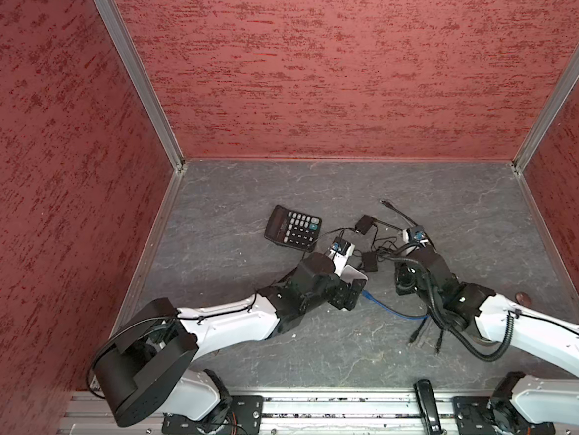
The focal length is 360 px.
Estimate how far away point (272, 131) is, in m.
1.176
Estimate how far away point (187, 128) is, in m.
1.170
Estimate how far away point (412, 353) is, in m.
0.841
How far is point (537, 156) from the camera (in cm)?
119.9
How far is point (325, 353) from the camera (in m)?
0.839
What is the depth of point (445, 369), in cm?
82.1
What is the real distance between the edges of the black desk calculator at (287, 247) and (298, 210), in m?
0.117
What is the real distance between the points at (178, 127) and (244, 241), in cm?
45.4
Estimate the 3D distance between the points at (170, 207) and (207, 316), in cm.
72.1
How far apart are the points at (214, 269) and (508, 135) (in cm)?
102.4
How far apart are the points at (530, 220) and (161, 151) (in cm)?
119.5
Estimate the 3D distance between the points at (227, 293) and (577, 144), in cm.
104.2
